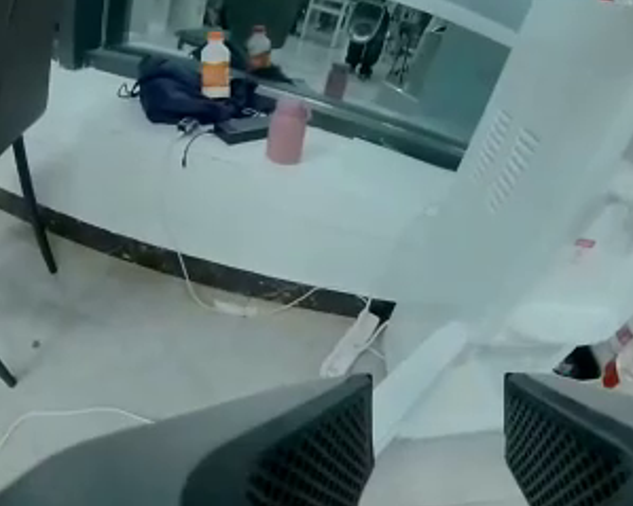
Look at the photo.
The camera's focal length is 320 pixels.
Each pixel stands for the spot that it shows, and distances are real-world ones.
(1) How far is pixel column 517, row 106 from pixel column 216, row 89?
Solution: 65.9 centimetres
(2) Which object lies further away from the lens, pixel column 346, row 452 or pixel column 517, row 106?
Solution: Pixel column 517, row 106
(3) What is the range offset of pixel column 236, row 293 behind pixel column 189, row 87?
Solution: 15.7 centimetres
(4) depth of pixel column 481, row 373
Solution: 65.6 centimetres
